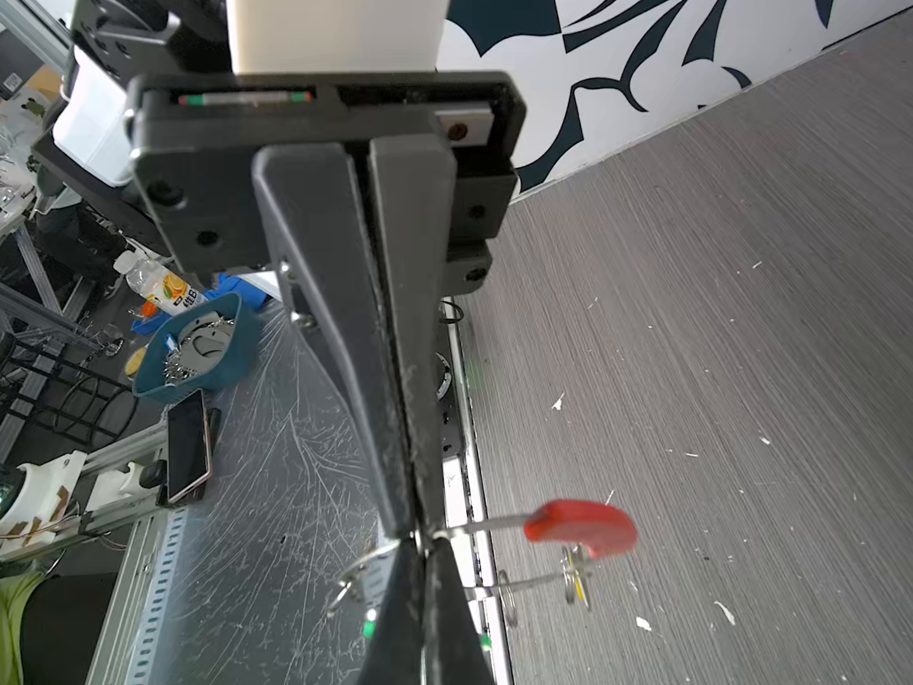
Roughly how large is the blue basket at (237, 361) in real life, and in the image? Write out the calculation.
Physical span ≈ 25.9 cm
Edge pixels: (136, 374), (261, 326)
Span in the image = √((261 - 136)² + (374 - 326)²) = 134 px
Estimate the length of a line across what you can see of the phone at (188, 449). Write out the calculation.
Physical span ≈ 16.2 cm
Edge pixels: (188, 493), (190, 393)
Span in the image = √((190 - 188)² + (493 - 393)²) = 100 px
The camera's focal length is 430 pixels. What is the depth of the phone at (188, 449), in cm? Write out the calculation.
Depth = focal length × physical span / span in the image = 430 × 16.2 / 100 = 69.7 cm
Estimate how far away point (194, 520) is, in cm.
62.6
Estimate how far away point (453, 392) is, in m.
0.531
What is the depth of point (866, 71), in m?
0.499
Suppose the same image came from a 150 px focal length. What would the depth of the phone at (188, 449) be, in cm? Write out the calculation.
Depth = focal length × physical span / span in the image = 150 × 16.2 / 100 = 24.3 cm
